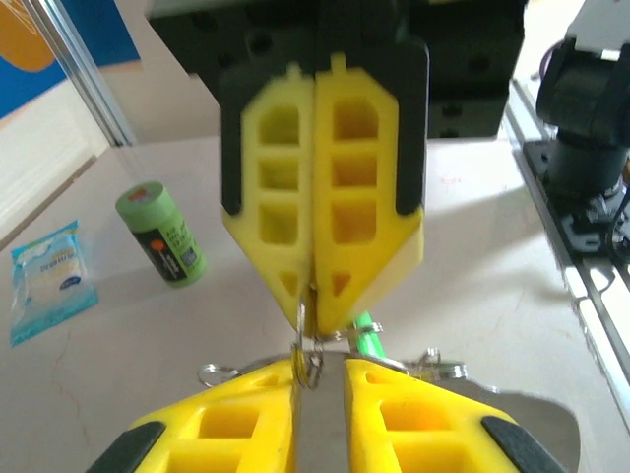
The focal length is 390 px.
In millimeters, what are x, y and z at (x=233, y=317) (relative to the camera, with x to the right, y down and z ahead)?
(-79, 79, 376)

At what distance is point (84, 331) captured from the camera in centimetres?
40.2

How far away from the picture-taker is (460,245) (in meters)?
0.387

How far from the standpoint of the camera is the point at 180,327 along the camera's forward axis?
38.0cm

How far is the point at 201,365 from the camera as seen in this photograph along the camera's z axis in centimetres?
34.3

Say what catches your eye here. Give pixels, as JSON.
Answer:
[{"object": "green key", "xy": [366, 339]}]

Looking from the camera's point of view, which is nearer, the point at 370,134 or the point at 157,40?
the point at 370,134

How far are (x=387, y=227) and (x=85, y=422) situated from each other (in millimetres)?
352

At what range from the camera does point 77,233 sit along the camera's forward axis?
1.737ft

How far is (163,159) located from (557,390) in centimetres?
63.9

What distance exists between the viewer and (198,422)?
2.71 inches

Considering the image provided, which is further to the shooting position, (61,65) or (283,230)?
(61,65)

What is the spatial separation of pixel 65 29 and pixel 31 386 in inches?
24.96

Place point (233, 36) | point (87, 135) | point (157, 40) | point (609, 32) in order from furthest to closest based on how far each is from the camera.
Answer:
point (87, 135) > point (157, 40) > point (609, 32) > point (233, 36)

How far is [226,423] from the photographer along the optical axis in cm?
7.3

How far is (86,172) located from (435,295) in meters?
0.648

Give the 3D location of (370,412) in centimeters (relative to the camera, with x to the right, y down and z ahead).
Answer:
(1.0, 3.1, 6.8)

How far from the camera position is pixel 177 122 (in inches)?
31.27
